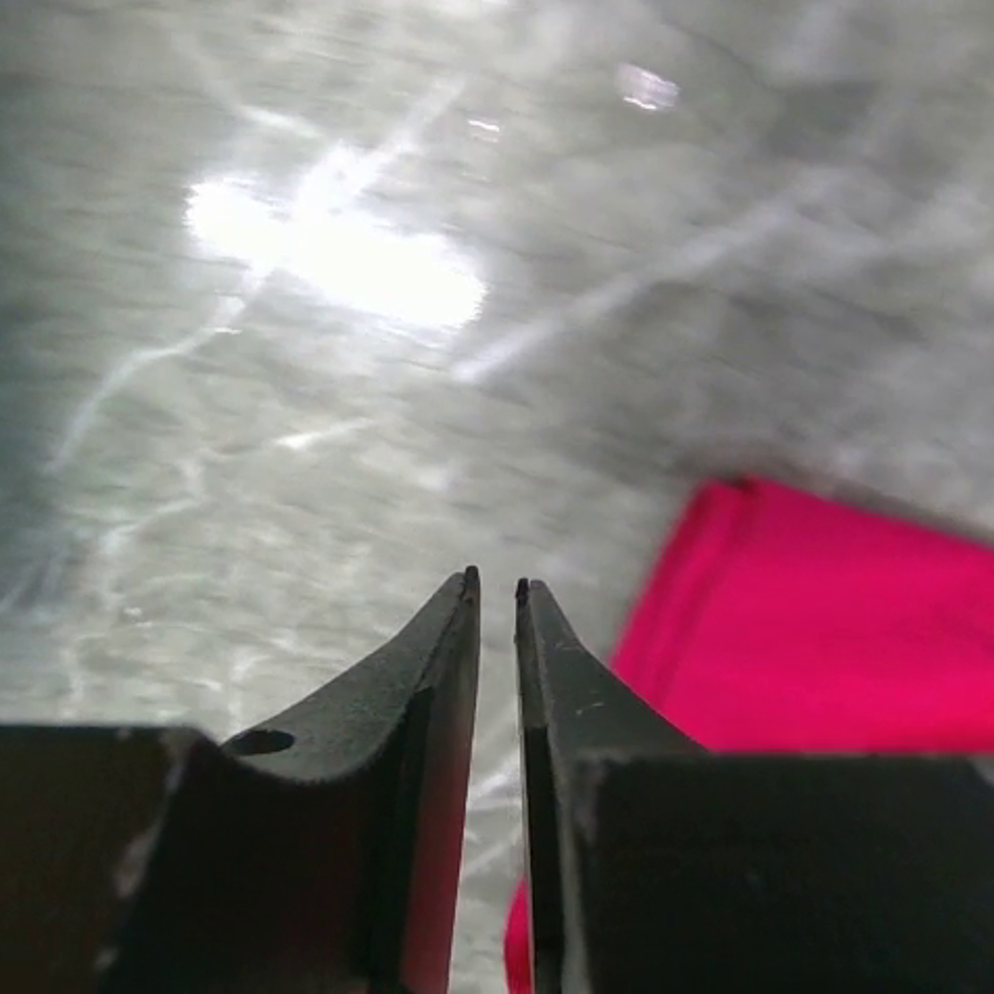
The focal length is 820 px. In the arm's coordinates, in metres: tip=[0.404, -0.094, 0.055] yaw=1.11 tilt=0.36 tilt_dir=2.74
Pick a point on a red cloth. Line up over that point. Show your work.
Red cloth: pixel (909, 621)
Where the gripper would land: (511, 480)
Error right in the image ≈ 0.095 m
Error up in the image ≈ -0.031 m
Image right, in the arm's axes = (cos(yaw), sin(yaw)) = (cos(1.11), sin(1.11)) = (0.445, 0.896)
Image up, in the arm's axes = (-sin(yaw), cos(yaw)) = (-0.896, 0.445)
Move = error right * image right + error up * image up = 0.095 * (0.445, 0.896) + (-0.031) * (-0.896, 0.445) = (0.070, 0.071) m
New position = tip + move = (0.404, -0.094) + (0.070, 0.071) = (0.474, -0.023) m
Distance to move = sqrt(0.070^2 + 0.071^2) = 0.100 m
Already lined up (within 0.02 m)? 0.100 >= 0.02, so no
